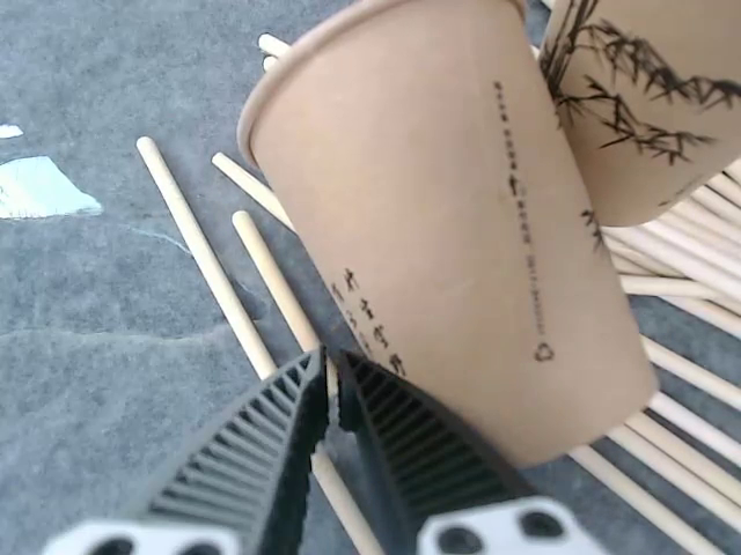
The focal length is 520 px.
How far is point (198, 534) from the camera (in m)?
0.069
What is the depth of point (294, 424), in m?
0.098
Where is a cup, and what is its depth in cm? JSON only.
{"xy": [402, 133], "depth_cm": 9.7}
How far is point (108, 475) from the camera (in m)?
0.145
